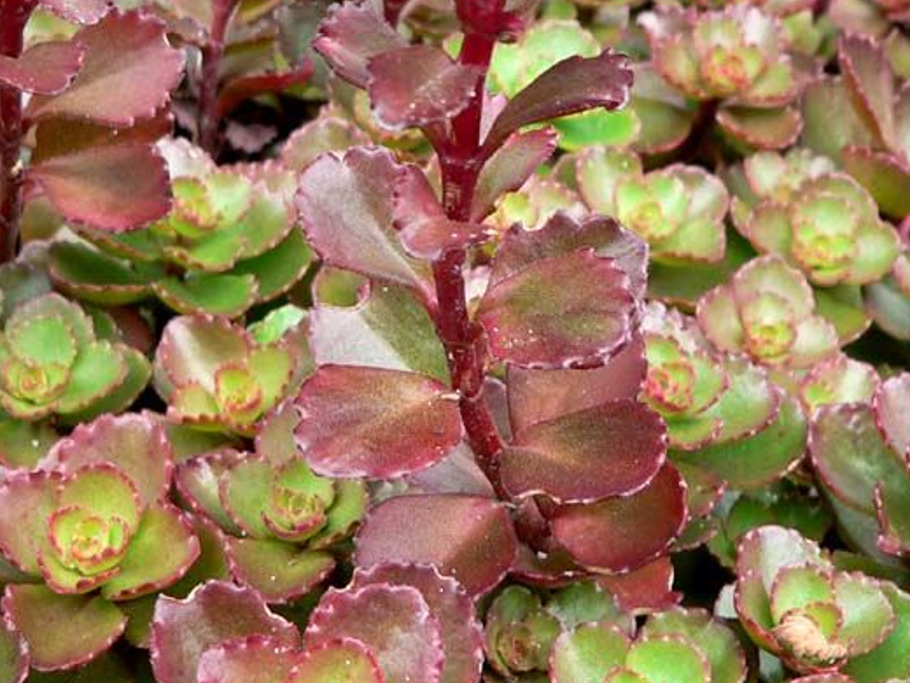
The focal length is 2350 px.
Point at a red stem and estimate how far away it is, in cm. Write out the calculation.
Position in the image: (455, 261)
Endpoints: (466, 34), (501, 496)
Apparent size = sqrt((501 - 466)**2 + (496 - 34)**2) = 463 px
True size ~ 5.6 cm
Distance from the camera = focal length * true size / apparent size = 2350 * 5.6 / 463 = 28.4 cm
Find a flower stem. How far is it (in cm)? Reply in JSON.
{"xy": [13, 44], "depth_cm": 32.0}
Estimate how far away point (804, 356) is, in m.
0.349
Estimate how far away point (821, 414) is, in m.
0.330
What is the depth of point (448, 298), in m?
0.285
